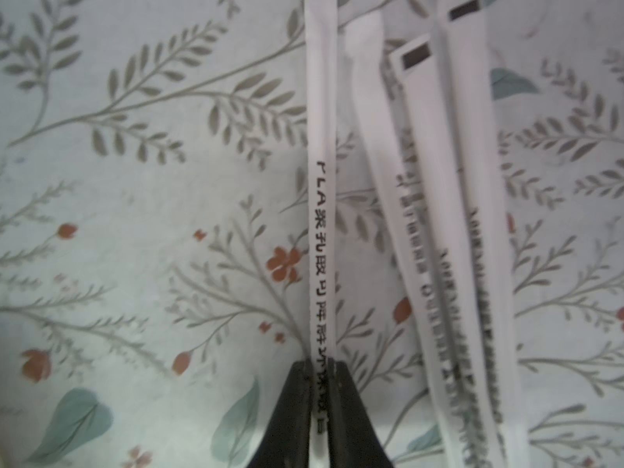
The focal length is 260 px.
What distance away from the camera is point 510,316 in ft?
0.33

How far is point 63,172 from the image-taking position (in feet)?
0.32

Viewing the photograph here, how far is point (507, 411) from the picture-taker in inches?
3.97

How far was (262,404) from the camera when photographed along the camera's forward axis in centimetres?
10.1

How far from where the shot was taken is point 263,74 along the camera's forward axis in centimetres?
9.8

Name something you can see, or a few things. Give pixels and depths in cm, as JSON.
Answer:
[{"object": "floral tablecloth", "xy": [109, 242], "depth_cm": 9.9}, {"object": "held straw", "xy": [321, 227], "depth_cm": 9.8}]

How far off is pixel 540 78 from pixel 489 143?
3.1 cm

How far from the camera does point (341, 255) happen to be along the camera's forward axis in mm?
99

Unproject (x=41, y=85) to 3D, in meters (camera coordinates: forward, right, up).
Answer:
(0.097, -0.099, 0.051)

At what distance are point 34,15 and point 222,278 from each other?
11.3 cm

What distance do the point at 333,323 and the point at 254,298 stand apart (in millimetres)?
31

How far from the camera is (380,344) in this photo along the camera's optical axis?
0.10 m

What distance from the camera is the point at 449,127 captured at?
9.8 centimetres

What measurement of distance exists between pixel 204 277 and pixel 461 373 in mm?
104

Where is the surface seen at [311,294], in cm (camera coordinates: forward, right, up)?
(9.8, 0.0, -2.1)
